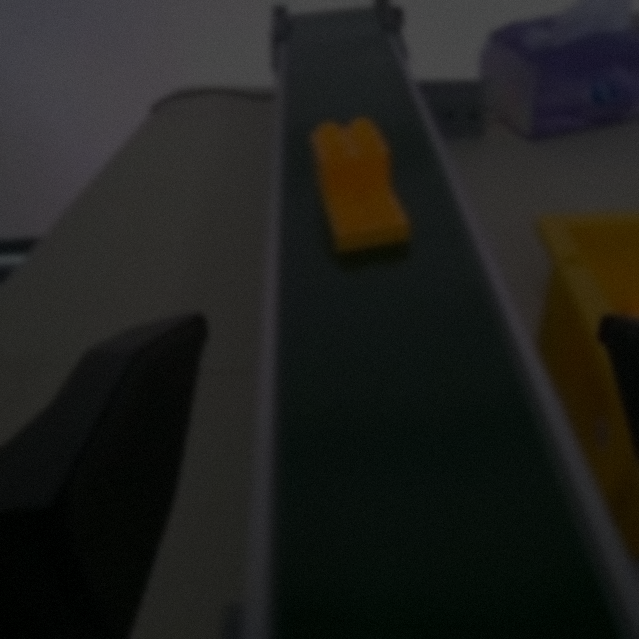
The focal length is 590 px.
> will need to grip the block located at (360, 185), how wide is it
About 34 millimetres, judging by the image.
